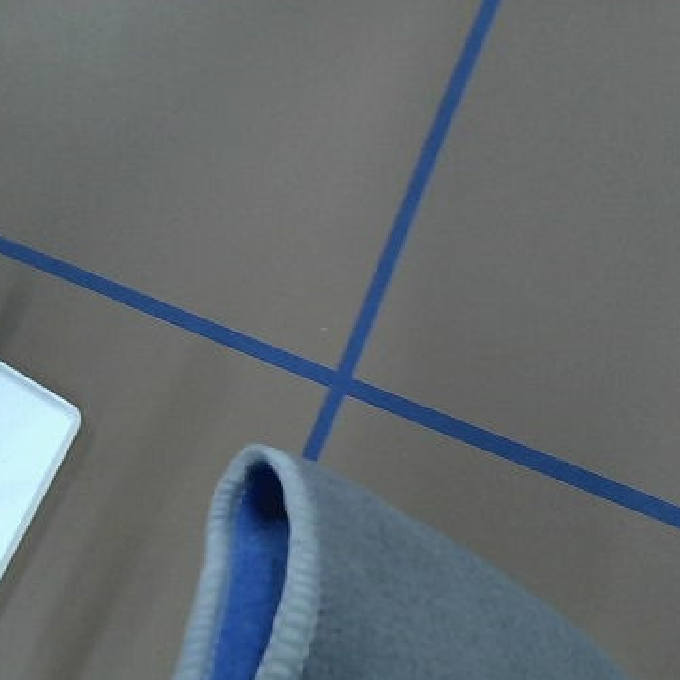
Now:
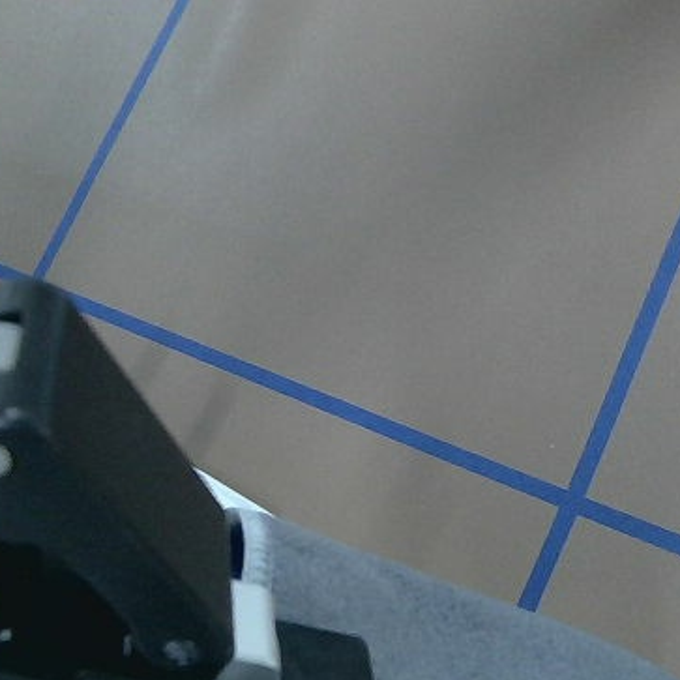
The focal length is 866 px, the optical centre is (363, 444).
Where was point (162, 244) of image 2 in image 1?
out of view
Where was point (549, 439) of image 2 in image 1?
[322, 323]
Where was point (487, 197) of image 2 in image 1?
[269, 78]
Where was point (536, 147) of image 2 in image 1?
[316, 23]
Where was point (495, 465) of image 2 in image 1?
[273, 350]
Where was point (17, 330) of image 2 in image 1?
moved
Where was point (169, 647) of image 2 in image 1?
moved
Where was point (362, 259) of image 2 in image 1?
[151, 145]
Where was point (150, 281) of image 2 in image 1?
out of view
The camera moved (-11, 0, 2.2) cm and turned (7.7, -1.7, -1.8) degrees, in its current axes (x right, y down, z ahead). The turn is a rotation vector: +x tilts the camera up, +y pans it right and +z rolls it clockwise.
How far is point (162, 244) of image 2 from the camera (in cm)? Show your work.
Same point in image 1: out of view, so can't triangulate
Estimated depth: about 58.8 cm
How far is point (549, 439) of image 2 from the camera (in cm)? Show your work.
Same point in image 1: (322, 323)
Lens distortion: small
Corrected for the turn = (322, 323) rotated by (-7.7, 1.7, 1.8) degrees = (350, 439)
Parallax in x = 350 - 549 = -199 px
Pixels from centre = 350 - 363 = -13 px
Depth = (focal length * move right - pixels from centre * move ahead) / parallax = (866 * (-11) - (-13) * 2.2) / (-199) = (-9526 - (-28.6)) / (-199) = -9497.4 / (-199) = 47.7 cm
